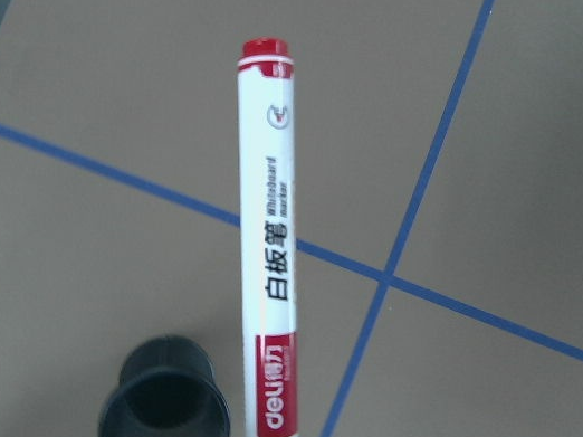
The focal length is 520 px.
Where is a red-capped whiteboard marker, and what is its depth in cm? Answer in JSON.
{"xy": [267, 125], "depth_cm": 14.1}
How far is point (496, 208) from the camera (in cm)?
50.0
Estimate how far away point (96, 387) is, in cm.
46.4
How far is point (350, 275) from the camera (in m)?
0.487
